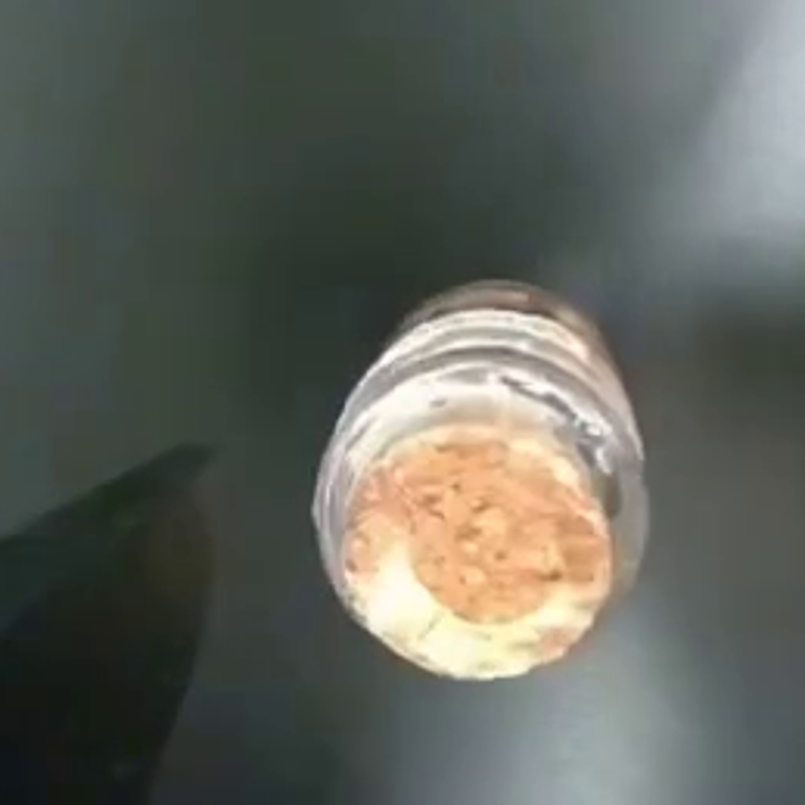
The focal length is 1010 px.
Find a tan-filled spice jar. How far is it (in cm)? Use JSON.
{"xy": [483, 514], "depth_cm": 10.7}
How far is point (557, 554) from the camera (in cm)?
10.7
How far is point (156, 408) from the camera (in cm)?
17.2
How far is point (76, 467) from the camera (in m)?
0.176
